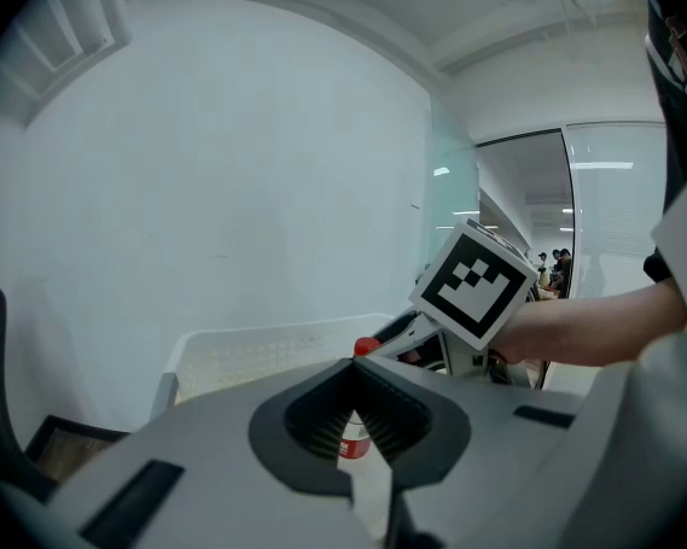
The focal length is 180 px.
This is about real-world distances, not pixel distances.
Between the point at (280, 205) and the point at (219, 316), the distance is 508 millimetres.
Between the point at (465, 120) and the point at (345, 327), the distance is 2481 millimetres.
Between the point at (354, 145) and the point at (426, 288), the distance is 969 millimetres.
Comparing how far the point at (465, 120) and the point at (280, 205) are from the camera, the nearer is the point at (280, 205).
